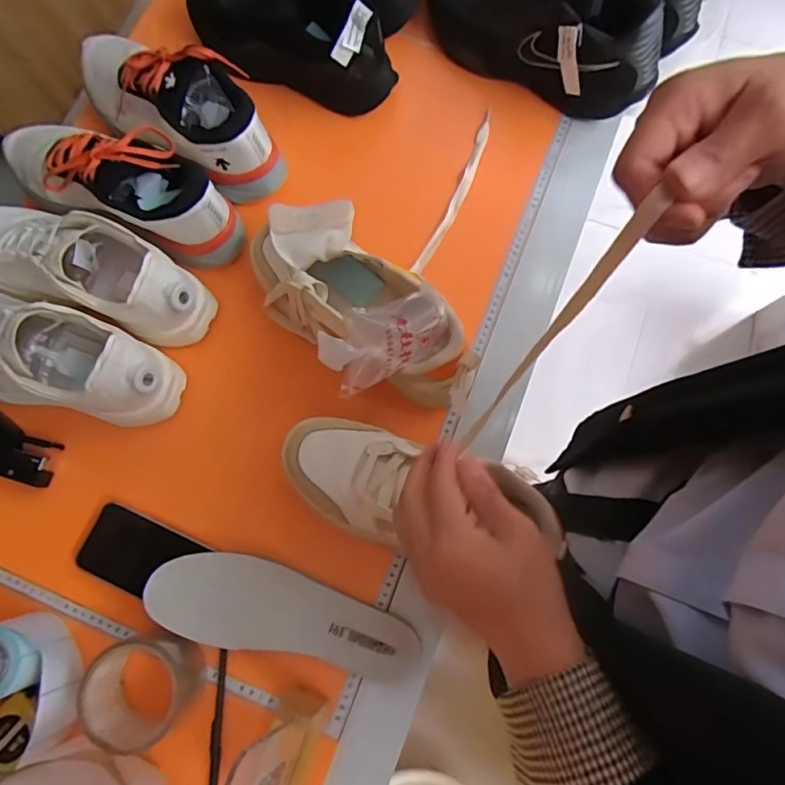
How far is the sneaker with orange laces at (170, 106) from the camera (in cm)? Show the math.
Edges: (83, 41), (286, 167)
True size ~ 27.2 cm
Apparent size = sqrt((286 - 83)**2 + (167 - 41)**2) = 239 px
Focal length ~ 530 px
Distance = focal length * true size / apparent size = 530 * 27.2 / 239 = 60.3 cm
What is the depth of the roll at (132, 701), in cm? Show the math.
Edges: (78, 692), (198, 692)
True size ~ 11.0 cm
Apparent size = 198 - 78 = 120 px
Distance = focal length * true size / apparent size = 530 * 11.0 / 120 = 48.6 cm
